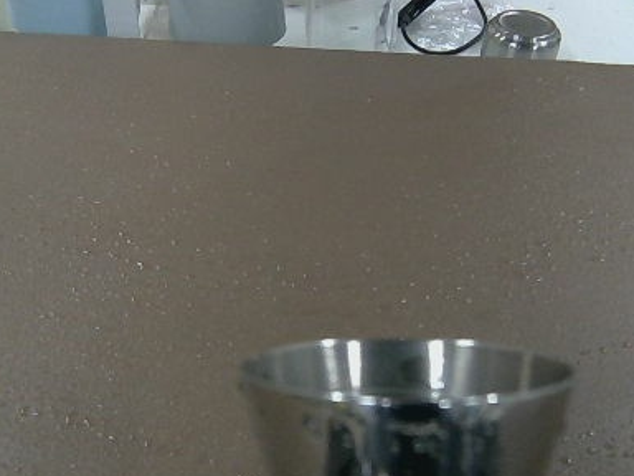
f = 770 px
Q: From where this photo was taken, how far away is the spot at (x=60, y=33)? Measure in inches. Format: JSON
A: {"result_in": 18.4}
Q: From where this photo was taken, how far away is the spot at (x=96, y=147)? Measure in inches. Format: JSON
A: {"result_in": 13.9}
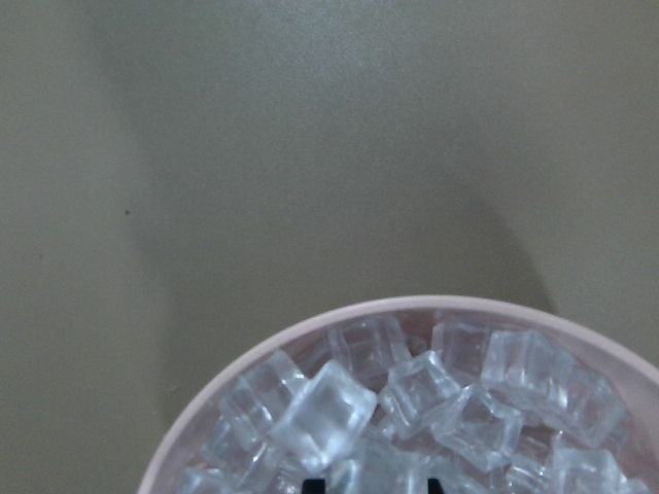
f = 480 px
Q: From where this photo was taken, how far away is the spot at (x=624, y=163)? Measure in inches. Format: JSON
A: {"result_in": 8.7}
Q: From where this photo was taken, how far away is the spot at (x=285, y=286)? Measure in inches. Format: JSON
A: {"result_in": 9.4}
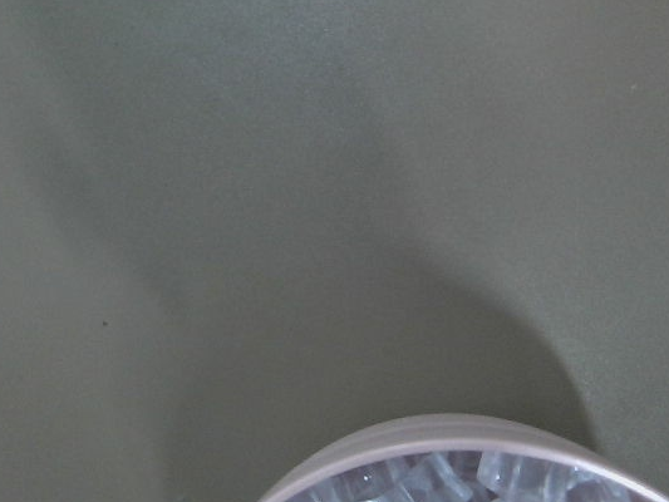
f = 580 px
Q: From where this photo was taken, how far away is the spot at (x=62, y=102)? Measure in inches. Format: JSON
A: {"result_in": 10.5}
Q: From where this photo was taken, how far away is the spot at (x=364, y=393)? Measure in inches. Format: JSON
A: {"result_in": 10.6}
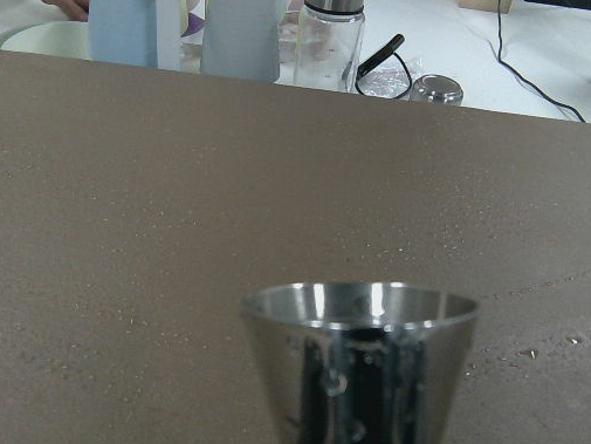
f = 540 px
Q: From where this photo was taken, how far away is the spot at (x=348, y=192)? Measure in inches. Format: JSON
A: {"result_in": 13.4}
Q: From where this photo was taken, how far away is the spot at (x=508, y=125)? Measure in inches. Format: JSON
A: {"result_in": 16.8}
